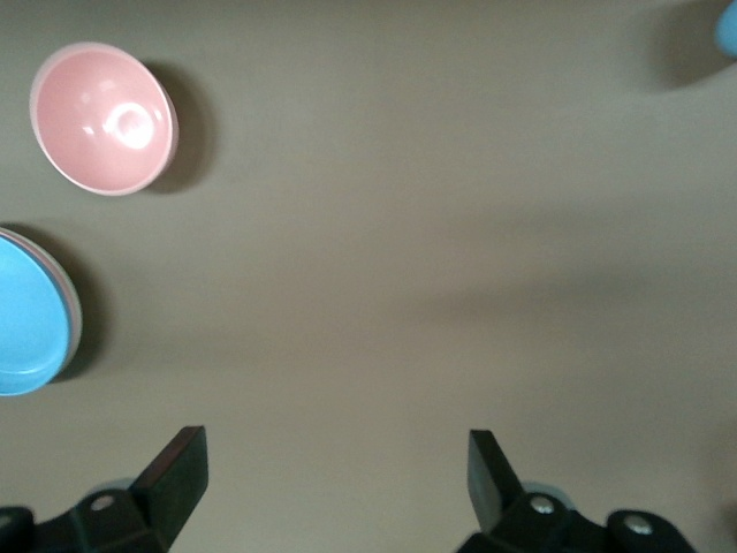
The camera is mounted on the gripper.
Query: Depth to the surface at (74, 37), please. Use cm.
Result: About 46.5 cm from the camera.
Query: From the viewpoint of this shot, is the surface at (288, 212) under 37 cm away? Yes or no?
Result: No.
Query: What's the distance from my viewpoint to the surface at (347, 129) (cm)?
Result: 47.7 cm, roughly.
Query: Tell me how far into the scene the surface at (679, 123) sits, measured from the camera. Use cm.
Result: It's roughly 46.4 cm from the lens.
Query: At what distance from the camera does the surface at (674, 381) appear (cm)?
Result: Close to 53.5 cm.
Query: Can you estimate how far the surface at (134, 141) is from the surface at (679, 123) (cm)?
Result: I'd say 58.3 cm.
